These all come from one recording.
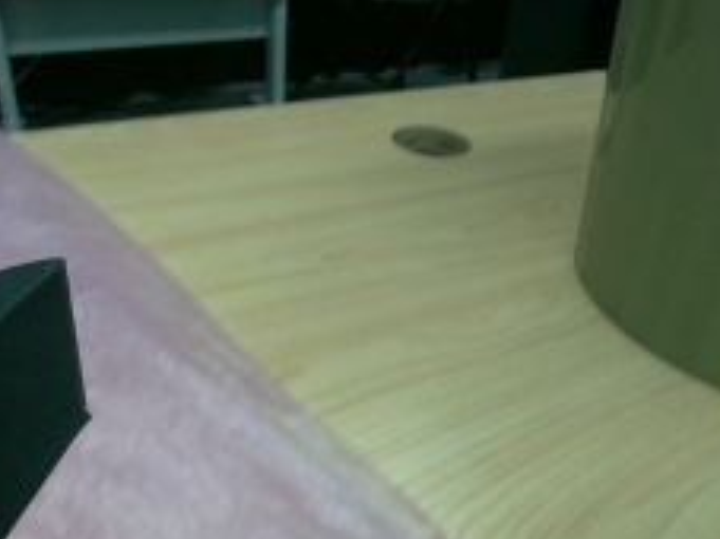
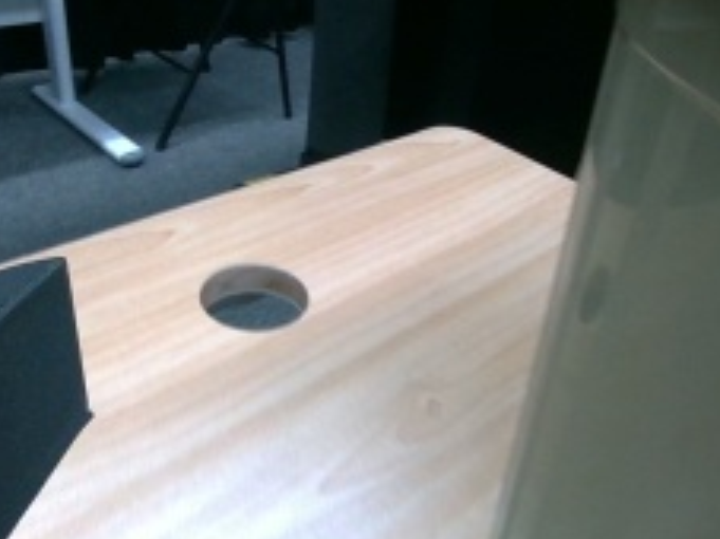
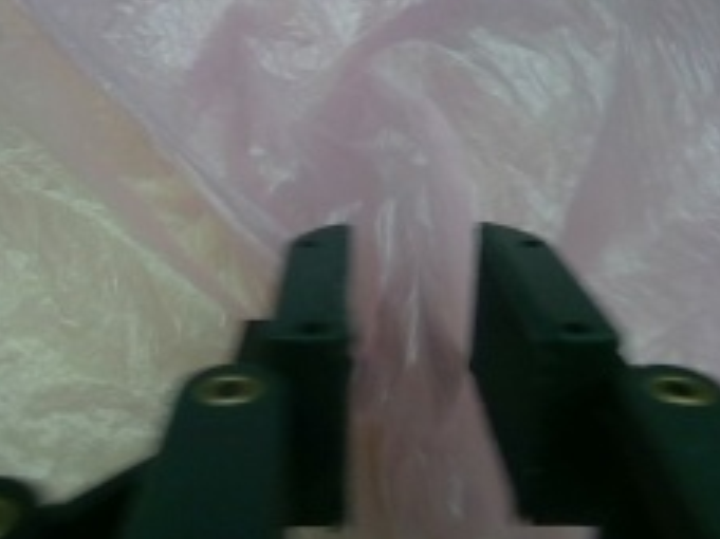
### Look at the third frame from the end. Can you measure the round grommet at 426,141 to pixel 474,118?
Between the round grommet at 426,141 and pixel 474,118, the distance is 5.9 centimeters.

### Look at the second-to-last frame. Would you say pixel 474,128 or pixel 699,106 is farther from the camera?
From the camera's viewpoint, the farther of pixel 474,128 and pixel 699,106 is pixel 474,128.

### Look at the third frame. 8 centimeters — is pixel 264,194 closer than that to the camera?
No.

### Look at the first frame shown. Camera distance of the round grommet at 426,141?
The camera is separated from the round grommet at 426,141 by 42.8 centimeters.

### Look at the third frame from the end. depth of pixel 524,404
Pixel 524,404 appears at a camera distance of 23.6 centimeters.

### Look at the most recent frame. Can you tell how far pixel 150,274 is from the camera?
In camera coordinates, pixel 150,274 has a depth of 12.5 centimeters.

